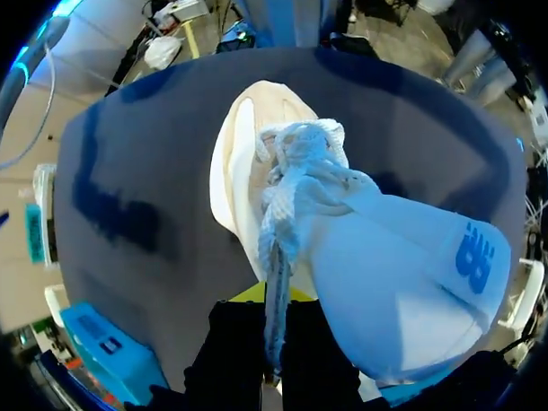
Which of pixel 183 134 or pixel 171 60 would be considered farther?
pixel 171 60

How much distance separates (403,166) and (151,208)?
1.304ft

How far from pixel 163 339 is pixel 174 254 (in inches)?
8.79

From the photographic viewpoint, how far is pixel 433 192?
210 mm

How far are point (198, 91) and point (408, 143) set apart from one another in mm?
338

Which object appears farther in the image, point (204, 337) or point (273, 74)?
point (204, 337)

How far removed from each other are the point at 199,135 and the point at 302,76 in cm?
17.9

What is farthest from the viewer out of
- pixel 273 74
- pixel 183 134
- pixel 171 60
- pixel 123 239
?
pixel 171 60

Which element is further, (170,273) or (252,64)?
(170,273)

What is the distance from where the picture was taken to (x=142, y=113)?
27.8 centimetres

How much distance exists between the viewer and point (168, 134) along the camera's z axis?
26.7cm

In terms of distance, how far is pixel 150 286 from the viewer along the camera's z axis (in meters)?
0.278

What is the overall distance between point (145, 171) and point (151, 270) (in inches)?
6.95

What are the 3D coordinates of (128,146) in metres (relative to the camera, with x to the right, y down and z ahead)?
(-0.291, -0.119, 0.283)

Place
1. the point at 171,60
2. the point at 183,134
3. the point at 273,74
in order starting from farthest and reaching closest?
the point at 171,60 > the point at 183,134 > the point at 273,74

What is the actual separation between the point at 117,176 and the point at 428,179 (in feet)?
1.821

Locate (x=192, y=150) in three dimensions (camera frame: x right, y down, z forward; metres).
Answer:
(-0.123, -0.084, 0.260)

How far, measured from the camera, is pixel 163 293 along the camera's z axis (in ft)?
0.899

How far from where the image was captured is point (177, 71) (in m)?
0.265

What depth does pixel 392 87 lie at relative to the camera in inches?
8.45

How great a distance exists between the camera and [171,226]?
0.267 metres

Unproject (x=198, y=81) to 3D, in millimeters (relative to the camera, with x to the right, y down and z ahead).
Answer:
(-131, -216, 259)

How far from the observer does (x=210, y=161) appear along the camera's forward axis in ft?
0.840
